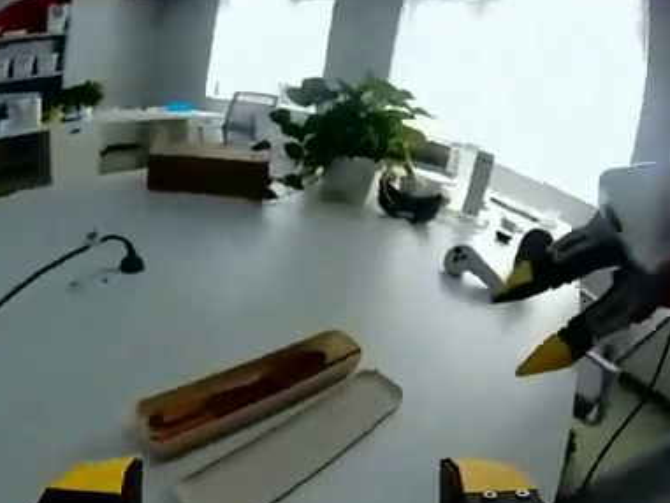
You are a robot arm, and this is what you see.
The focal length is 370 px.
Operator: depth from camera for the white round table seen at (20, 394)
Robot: 23.9 cm.
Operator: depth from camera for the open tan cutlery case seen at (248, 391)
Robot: 31.2 cm.
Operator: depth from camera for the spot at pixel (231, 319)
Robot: 43.3 cm.
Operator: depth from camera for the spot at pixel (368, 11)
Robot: 248.3 cm.
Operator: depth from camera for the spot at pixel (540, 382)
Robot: 42.5 cm.
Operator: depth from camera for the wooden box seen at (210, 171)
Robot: 84.7 cm.
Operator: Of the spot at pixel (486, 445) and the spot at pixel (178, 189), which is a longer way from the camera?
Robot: The spot at pixel (178, 189).
